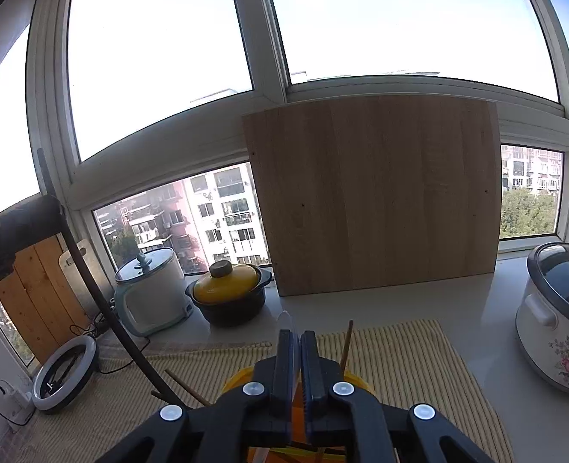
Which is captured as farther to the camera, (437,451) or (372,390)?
(372,390)

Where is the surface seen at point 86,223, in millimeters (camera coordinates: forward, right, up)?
(665, -629, 48)

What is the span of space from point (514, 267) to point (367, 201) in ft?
1.476

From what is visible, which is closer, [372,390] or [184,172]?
[372,390]

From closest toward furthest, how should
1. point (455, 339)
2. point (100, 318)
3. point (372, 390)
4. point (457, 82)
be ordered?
point (372, 390) < point (455, 339) < point (457, 82) < point (100, 318)

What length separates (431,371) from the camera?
1.003 feet

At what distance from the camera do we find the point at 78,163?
1.951ft

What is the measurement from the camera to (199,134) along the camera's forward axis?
534 millimetres

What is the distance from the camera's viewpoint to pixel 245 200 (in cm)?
65.3

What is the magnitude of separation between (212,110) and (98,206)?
47.5 centimetres

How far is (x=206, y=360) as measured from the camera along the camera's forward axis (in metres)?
0.423

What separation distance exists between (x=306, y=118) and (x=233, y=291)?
0.363 metres

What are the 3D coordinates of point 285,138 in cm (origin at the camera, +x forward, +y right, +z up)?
(49.0, 0.2, 18.2)

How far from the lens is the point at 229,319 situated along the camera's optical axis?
508 millimetres

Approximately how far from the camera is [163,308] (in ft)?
1.752

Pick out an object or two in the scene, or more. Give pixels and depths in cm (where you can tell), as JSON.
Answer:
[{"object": "ring light", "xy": [64, 372]}, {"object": "striped cloth", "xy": [400, 355], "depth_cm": 35.7}, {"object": "wooden board", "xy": [374, 192], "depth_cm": 49.6}, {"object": "clear plastic spoon", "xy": [287, 318]}, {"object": "yellow-lidded black pot", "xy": [229, 297], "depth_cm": 49.3}, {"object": "pale kettle", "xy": [150, 291], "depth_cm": 51.2}]

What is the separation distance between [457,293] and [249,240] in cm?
52.8

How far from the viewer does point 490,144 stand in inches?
16.21
